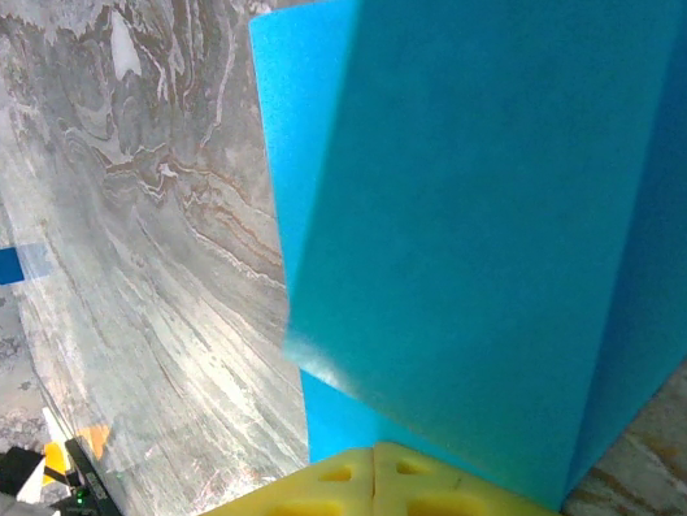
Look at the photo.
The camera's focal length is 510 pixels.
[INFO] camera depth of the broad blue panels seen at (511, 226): 0.059 m
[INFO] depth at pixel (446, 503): 0.069 m
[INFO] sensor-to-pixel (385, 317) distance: 0.080 m
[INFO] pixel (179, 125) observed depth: 0.130 m
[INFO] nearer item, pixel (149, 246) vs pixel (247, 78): pixel (247, 78)
